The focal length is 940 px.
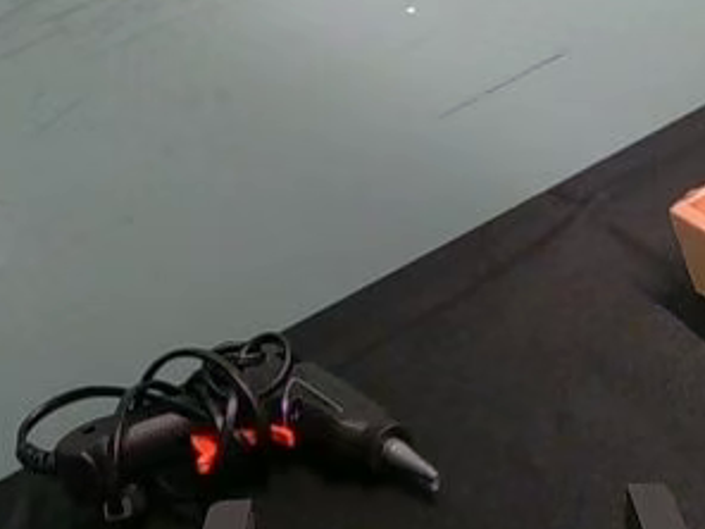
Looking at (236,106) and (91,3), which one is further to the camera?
(236,106)

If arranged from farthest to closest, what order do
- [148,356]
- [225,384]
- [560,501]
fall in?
[148,356] → [225,384] → [560,501]

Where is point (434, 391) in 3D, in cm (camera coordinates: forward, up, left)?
(38.1, -5.0, -3.3)

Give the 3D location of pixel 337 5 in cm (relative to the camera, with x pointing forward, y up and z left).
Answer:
(68.2, 19.2, 1.1)

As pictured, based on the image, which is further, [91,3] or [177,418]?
[91,3]

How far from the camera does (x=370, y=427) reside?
349mm

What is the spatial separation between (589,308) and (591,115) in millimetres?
433

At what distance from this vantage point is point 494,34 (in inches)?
28.51

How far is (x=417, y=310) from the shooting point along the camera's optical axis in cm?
43.1

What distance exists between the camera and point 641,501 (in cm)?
16.7

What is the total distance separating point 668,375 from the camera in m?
0.336

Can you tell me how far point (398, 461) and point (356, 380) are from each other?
2.91 inches

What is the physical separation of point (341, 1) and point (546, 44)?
176 mm

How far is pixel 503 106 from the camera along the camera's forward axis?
0.753 meters

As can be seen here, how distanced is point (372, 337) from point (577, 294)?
94mm

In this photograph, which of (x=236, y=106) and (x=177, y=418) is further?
(x=236, y=106)

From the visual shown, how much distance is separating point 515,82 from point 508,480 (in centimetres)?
48.1

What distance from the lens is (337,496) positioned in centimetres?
35.3

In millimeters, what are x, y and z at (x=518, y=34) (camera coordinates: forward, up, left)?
(730, 183, -132)

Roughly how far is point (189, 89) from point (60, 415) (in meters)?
0.279

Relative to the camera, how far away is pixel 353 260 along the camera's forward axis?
772 mm

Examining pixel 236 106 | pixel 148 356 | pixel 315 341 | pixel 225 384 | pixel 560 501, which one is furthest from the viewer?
pixel 148 356

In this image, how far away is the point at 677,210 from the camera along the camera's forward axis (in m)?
0.344
